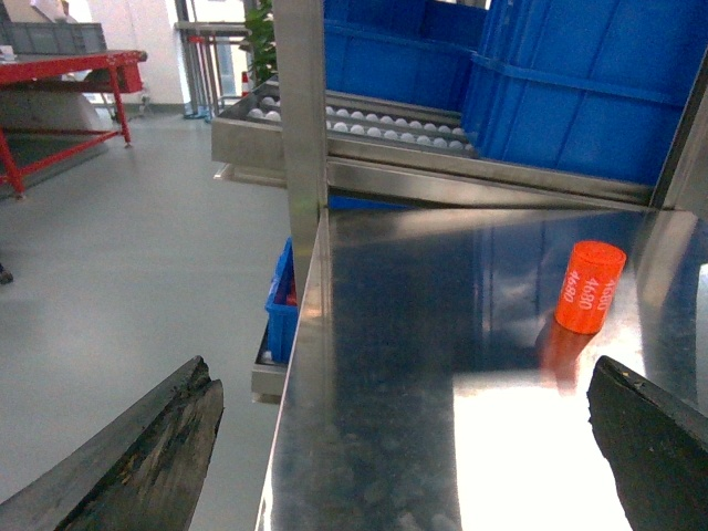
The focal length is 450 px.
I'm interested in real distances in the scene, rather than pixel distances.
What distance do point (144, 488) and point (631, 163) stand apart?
93.1 centimetres

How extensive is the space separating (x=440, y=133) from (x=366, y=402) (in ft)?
2.822

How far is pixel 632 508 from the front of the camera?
0.087 m

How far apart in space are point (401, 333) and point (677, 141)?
0.602 m

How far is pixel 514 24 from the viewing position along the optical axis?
731 mm

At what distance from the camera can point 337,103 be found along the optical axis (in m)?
1.134

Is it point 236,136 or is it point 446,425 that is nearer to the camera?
point 446,425

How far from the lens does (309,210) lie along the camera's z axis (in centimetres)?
74.8

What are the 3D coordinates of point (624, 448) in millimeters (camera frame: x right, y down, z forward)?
(53, 35, 88)

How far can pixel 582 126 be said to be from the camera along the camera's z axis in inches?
30.57

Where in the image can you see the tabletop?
(443, 366)

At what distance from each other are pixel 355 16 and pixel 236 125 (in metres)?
0.519

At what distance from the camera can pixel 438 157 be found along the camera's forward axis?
76.3 cm

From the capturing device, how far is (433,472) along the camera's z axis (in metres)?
0.314

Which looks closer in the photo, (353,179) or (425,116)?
(353,179)

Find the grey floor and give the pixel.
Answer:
[123,254]

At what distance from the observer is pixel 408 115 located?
1147 millimetres

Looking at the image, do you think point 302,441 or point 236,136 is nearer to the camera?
point 302,441

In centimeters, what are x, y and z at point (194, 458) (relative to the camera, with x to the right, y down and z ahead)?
(-3.4, 3.8, 9.0)

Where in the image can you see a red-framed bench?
(66, 77)
